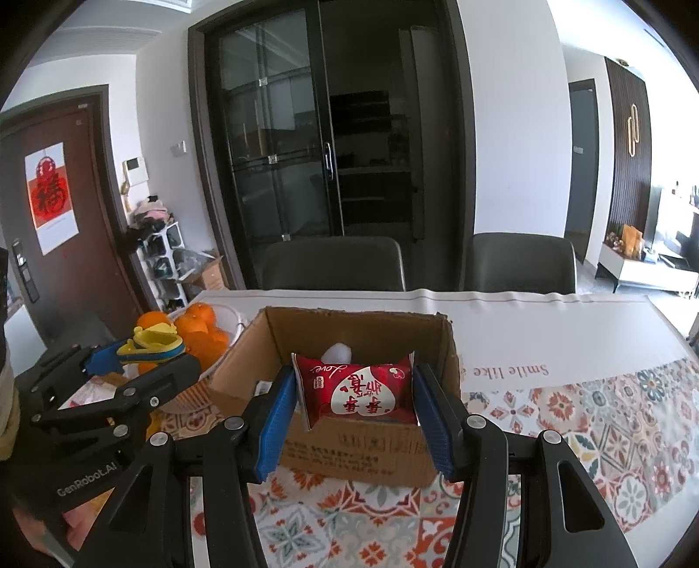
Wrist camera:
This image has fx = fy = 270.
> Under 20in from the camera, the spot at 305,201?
No.
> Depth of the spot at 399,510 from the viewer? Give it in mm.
235mm.
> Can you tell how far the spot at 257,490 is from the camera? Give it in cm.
26.3cm.
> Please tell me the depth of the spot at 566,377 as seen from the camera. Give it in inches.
13.6in.
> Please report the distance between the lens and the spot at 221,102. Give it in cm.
116.2cm.
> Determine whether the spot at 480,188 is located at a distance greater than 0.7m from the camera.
Yes.
